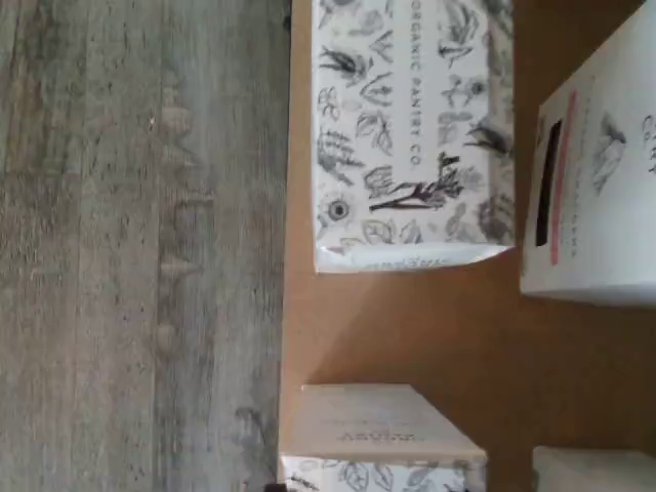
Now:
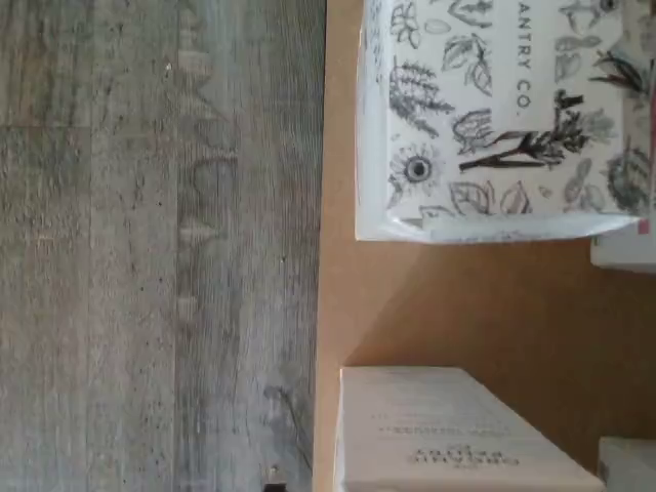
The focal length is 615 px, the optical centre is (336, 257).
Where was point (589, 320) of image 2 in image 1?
[519, 341]
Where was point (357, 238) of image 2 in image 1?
[316, 270]
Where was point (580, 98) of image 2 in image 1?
[457, 158]
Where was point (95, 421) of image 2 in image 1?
[80, 441]
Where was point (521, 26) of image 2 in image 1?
[413, 105]
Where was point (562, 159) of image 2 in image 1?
[444, 203]
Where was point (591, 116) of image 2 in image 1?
[465, 171]
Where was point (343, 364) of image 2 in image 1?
[305, 381]
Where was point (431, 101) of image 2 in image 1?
[347, 160]
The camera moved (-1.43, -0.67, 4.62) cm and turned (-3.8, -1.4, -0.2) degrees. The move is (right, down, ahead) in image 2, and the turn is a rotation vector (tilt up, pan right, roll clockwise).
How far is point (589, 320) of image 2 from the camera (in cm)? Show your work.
Match in image 1: (519, 341)
Lens distortion: small
Without the rotation = (519, 341) rotated by (3.8, 1.4, 0.2) degrees = (534, 301)
Shift in x = 534 - 589 = -55 px
Pixels from centre = 534 - 336 = 198 px
Depth = (focal length * move right - pixels from centre * move ahead) / shift = (615 * (-1.43) - 198 * 4.62) / (-55) = (-879.45 - 914.76) / (-55) = -1794.21 / (-55) = 32.6 cm
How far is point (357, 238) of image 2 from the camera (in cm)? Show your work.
Match in image 1: (316, 270)
Lens distortion: small
Without the rotation = (316, 270) rotated by (3.8, 1.4, 0.2) degrees = (331, 229)
Shift in x = 331 - 357 = -26 px
Pixels from centre = 331 - 336 = -5 px
Depth = (focal length * move right - pixels from centre * move ahead) / shift = (615 * (-1.43) - (-5) * 4.62) / (-26) = (-879.45 - (-23.1)) / (-26) = -856.35 / (-26) = 32.9 cm
